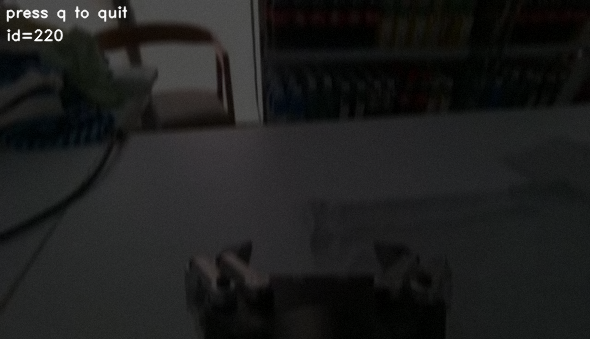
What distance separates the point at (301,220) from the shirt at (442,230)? Approx. 16.5 cm.
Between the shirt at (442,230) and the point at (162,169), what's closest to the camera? The shirt at (442,230).
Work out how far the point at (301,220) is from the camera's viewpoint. Approx. 36.3 cm.
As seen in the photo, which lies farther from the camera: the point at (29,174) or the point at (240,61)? The point at (240,61).
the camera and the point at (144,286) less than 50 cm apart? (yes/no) Yes.
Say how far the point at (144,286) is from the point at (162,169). Approx. 19.5 cm.
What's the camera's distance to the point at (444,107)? Approx. 144.6 cm.
